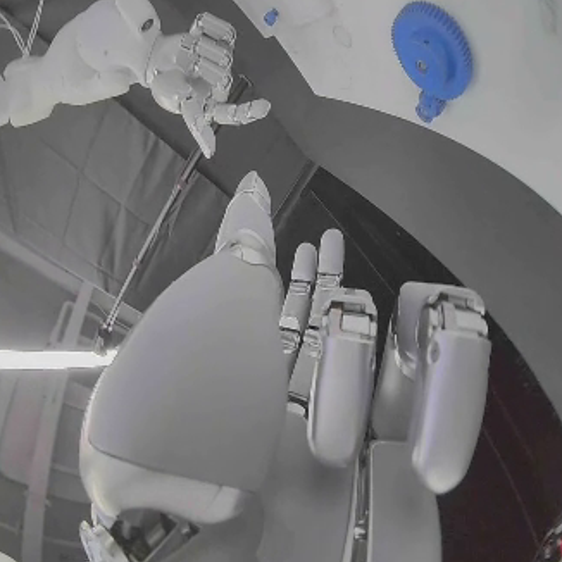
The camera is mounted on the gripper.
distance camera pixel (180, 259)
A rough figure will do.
Estimated at 120 cm.
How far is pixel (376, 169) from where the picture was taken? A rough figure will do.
The camera is 39 cm from pixel (376, 169).
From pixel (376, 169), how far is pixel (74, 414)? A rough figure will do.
Somewhere around 202 cm.
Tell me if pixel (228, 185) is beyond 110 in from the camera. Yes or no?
no
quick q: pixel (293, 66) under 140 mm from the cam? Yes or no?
no
